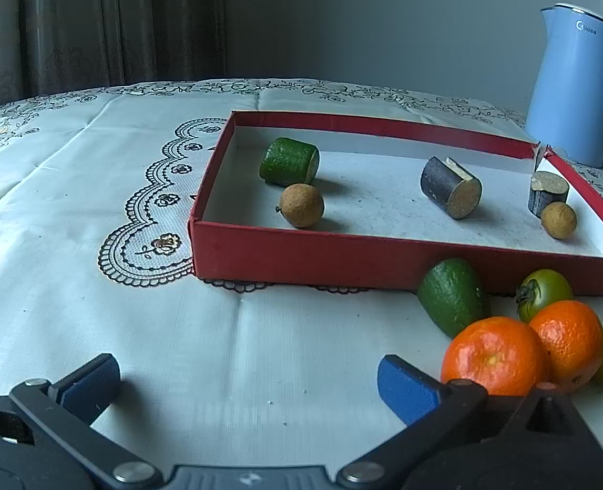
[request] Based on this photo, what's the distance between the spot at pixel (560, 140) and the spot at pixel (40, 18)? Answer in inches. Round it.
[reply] 36
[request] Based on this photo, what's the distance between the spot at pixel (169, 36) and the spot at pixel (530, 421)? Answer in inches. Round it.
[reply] 49
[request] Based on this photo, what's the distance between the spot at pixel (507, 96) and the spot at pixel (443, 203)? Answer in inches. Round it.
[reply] 41
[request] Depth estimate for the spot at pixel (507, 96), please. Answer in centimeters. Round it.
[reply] 103
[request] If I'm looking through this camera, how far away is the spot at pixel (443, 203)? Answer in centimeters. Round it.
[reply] 26
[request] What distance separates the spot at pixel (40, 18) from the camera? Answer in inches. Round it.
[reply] 21
